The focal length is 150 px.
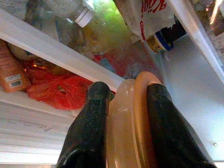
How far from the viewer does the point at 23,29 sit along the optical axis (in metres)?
0.18

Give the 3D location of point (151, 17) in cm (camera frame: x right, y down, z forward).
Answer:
(9.2, -15.3, 34.4)

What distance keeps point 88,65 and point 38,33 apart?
0.273 ft

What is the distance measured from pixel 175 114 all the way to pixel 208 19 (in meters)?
0.11

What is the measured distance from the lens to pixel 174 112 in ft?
0.21

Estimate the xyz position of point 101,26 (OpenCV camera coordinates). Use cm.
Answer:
(-2.6, -13.6, 35.6)

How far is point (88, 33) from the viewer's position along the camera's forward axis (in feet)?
1.11

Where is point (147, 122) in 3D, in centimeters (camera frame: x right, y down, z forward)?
(1.7, 1.8, 7.1)

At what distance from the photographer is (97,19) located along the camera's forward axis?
0.35m

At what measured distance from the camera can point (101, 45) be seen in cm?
36.4

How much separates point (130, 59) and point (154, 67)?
0.10 m

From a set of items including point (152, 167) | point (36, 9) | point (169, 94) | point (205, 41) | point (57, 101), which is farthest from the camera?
point (57, 101)

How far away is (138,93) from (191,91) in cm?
39.7

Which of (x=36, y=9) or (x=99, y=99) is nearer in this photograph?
(x=99, y=99)

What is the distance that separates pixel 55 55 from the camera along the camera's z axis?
20.2 cm

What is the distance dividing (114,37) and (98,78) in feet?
0.56

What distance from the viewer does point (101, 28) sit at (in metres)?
0.36

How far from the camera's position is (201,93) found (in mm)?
397

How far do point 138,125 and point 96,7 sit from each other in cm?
35.7

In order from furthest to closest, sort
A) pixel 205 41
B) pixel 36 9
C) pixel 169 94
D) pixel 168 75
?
pixel 168 75 > pixel 36 9 > pixel 205 41 > pixel 169 94

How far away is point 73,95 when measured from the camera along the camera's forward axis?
34.0 cm

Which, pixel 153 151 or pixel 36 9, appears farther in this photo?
pixel 36 9

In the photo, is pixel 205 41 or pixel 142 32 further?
pixel 142 32
